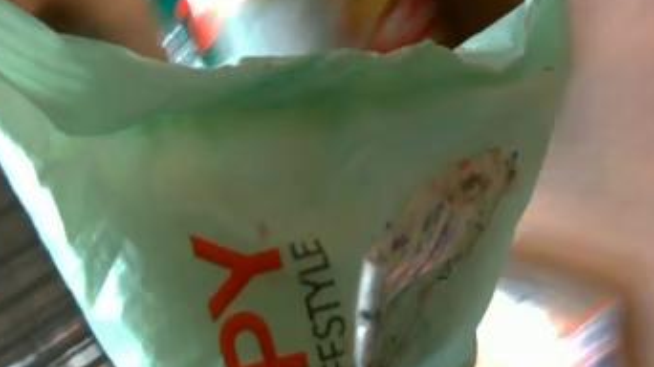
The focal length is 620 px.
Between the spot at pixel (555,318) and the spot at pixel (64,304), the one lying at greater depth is the spot at pixel (64,304).
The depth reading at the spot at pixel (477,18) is 19.7 centimetres.
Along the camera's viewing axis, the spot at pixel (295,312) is 6.8 centimetres out.
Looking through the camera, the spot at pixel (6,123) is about 8.1 centimetres away.
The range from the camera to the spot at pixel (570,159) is 19.6 centimetres.
